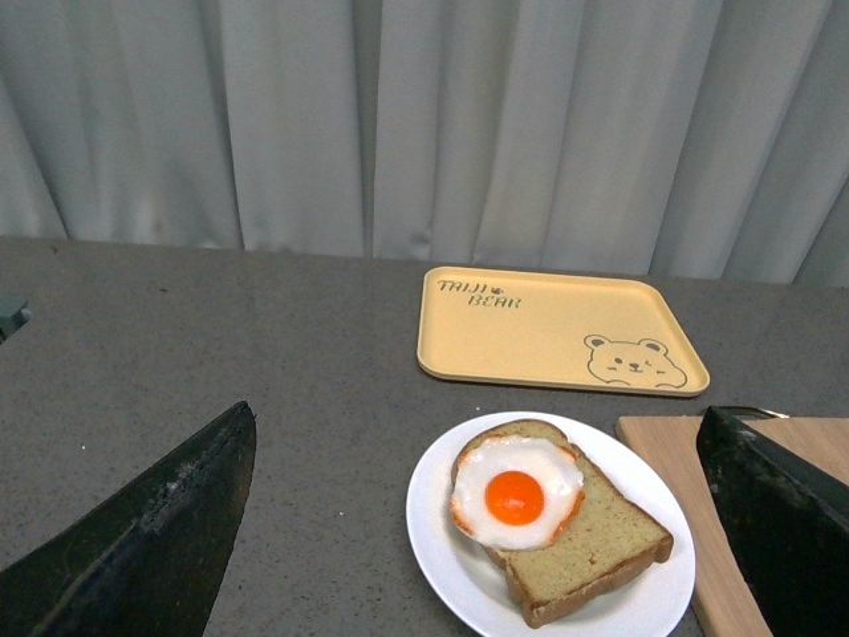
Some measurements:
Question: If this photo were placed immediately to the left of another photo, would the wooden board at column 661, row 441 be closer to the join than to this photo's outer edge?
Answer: Yes

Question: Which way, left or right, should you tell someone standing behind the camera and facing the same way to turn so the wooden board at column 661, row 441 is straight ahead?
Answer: Right

